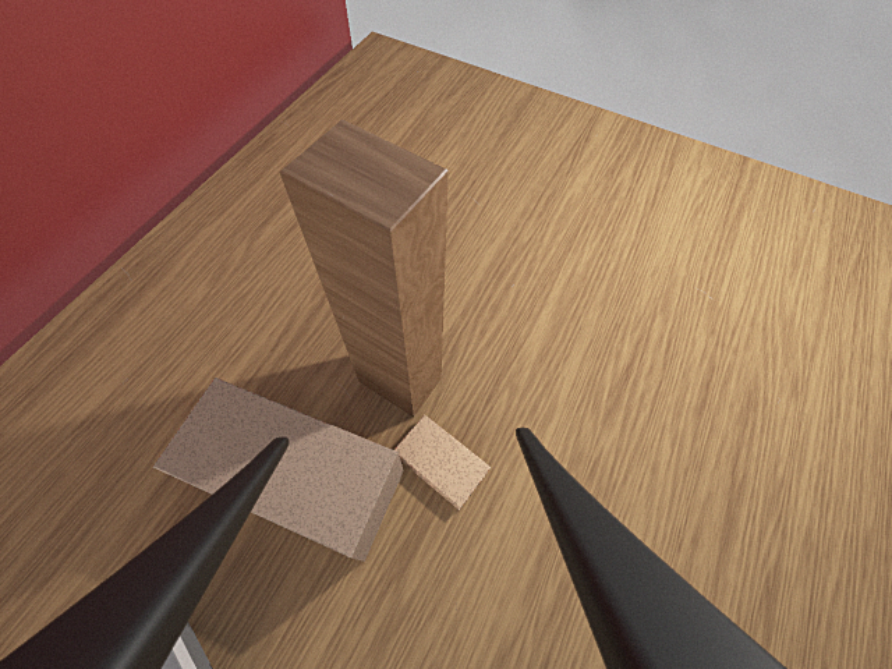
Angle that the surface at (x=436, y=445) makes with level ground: 0 deg
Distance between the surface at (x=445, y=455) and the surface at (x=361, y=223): 22.5 cm
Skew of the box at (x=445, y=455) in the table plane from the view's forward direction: 54 deg
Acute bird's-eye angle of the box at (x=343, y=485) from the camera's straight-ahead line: 71 deg
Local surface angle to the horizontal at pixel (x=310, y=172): 0 deg
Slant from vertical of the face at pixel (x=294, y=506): 90 deg
